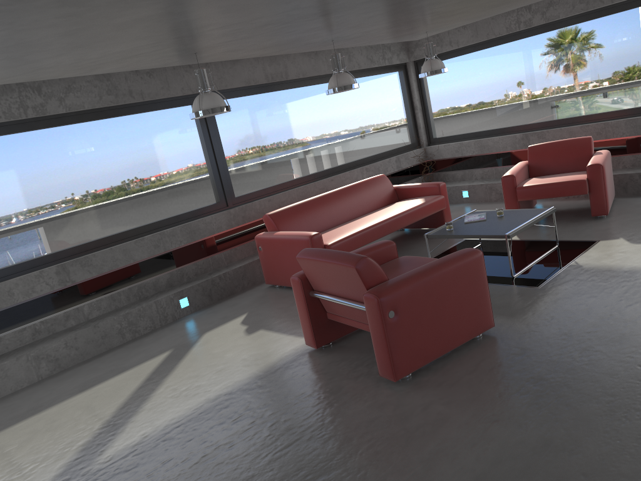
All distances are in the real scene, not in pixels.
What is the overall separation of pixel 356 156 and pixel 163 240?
145 inches

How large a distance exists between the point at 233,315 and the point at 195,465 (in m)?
2.73

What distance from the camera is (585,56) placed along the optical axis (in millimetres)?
7762

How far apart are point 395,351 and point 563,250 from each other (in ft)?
9.76

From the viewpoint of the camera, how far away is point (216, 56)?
216 inches

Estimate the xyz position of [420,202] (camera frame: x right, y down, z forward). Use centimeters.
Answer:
(131, -49, 722)

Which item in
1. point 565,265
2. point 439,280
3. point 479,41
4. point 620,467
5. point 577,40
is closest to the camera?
point 620,467

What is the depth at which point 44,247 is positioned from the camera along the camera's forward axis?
579 centimetres

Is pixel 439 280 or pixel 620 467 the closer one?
pixel 620 467

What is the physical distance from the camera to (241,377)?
4.40m

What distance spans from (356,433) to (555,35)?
6956mm

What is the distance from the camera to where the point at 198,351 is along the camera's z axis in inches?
204

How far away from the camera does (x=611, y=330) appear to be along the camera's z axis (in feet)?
12.6

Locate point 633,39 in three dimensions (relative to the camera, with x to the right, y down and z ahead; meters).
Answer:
(4.11, -2.64, 7.28)

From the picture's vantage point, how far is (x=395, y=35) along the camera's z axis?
7000mm

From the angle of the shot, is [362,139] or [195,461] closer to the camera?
[195,461]

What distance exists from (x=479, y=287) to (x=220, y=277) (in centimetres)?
354

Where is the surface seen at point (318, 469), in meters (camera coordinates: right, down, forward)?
(-0.01, 1.25, 3.03)

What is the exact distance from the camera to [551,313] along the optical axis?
433 centimetres

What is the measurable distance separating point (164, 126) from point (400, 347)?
437cm

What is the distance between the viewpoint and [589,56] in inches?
304

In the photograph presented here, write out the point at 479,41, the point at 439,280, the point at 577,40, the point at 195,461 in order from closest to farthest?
1. the point at 195,461
2. the point at 439,280
3. the point at 577,40
4. the point at 479,41

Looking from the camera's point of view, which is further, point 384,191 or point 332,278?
point 384,191
